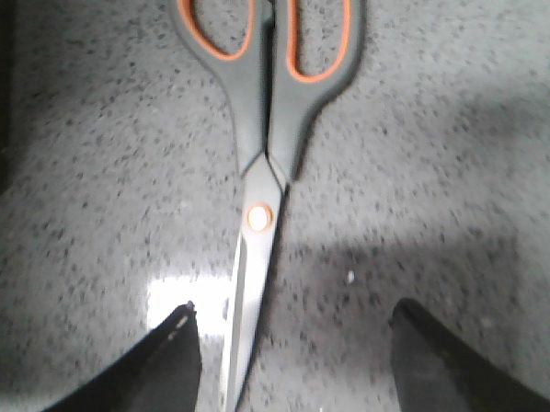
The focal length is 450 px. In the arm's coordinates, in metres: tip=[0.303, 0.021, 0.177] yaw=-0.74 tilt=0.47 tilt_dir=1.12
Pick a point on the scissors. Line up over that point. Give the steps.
Scissors: pixel (260, 137)
Where the gripper would land: (321, 303)
Offset right in the picture ≈ -0.020 m
Offset up in the picture ≈ 0.067 m
Picture right, in the arm's axes = (cos(yaw), sin(yaw)) = (cos(-0.74), sin(-0.74)) = (0.738, -0.674)
Picture up, in the arm's axes = (-sin(yaw), cos(yaw)) = (0.674, 0.738)
Move = offset right × picture right + offset up × picture up = -0.020 × (0.738, -0.674) + 0.067 × (0.674, 0.738) = (0.030, 0.063) m
Target = tip + move = (0.303, 0.021) + (0.030, 0.063) = (0.333, 0.084) m
Length of the move = √(0.030² + 0.063²) = 0.070 m
Lined up to begin with (within 0.02 m)? 0.070 ≥ 0.02, so no
